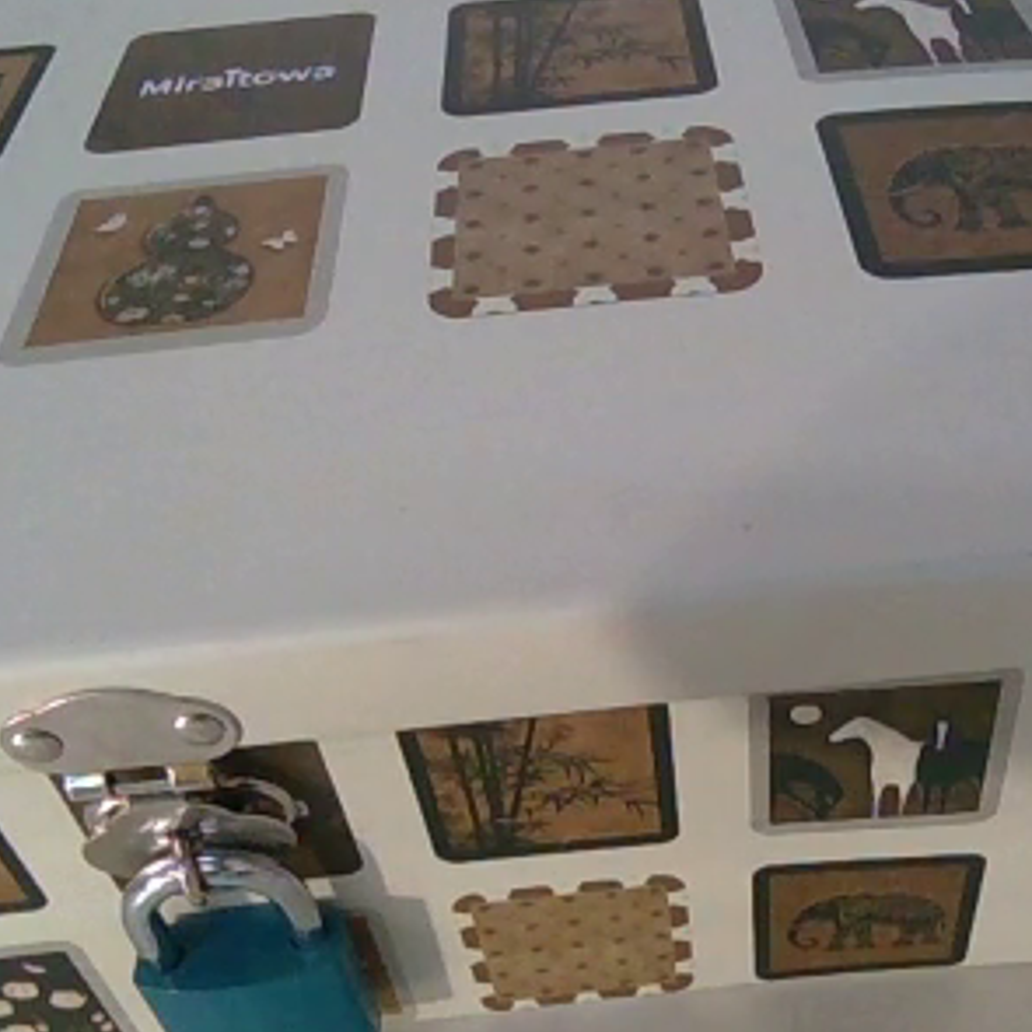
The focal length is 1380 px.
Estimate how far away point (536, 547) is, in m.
0.134
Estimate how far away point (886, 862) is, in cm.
17.1
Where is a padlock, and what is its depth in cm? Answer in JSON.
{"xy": [260, 995], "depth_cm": 16.1}
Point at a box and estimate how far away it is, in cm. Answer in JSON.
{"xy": [617, 372], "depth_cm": 15.1}
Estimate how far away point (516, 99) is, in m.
0.195
